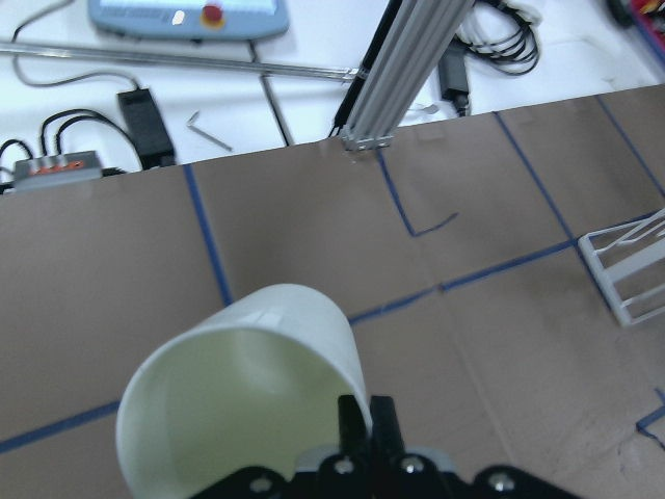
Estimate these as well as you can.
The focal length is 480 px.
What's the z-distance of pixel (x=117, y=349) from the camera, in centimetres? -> About 46.8 centimetres.
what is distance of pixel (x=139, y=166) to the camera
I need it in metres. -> About 0.634 metres.
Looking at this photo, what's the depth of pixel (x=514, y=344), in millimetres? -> About 594 millimetres.
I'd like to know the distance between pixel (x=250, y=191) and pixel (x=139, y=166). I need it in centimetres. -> About 16.8 centimetres.
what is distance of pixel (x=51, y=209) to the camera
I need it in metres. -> About 0.509 metres.
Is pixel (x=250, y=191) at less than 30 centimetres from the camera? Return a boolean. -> False
